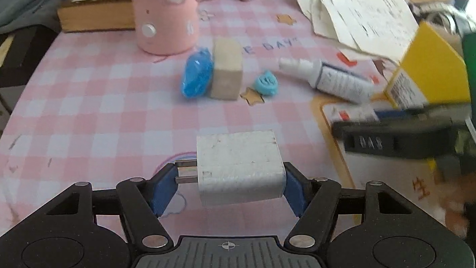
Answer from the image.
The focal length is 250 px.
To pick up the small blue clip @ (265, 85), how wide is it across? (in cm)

The small blue clip @ (265, 85): about 2.6 centimeters.

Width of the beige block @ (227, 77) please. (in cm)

Around 2.8 centimeters, I'd say.

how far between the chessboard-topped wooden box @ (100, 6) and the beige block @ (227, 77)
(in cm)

The distance is about 22.6 centimeters.

